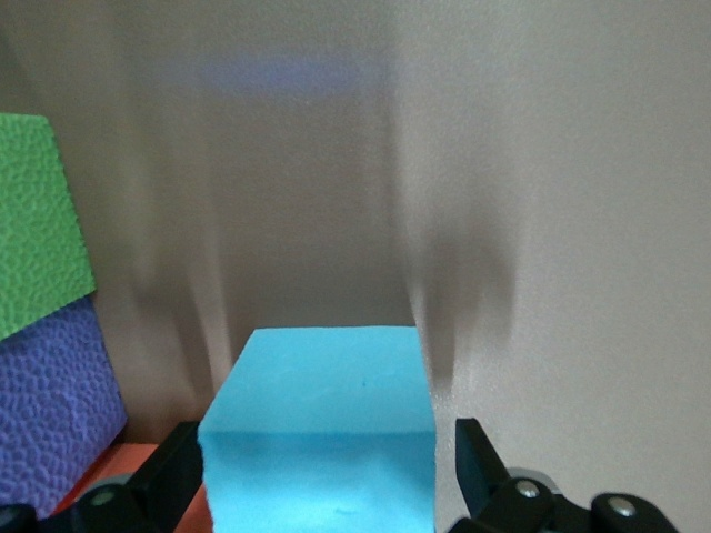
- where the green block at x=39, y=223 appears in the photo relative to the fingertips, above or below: above
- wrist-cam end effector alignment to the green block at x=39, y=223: 9.1 cm to the left, then 7.7 cm up
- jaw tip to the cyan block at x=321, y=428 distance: 5.8 cm
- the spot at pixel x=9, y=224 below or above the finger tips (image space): above
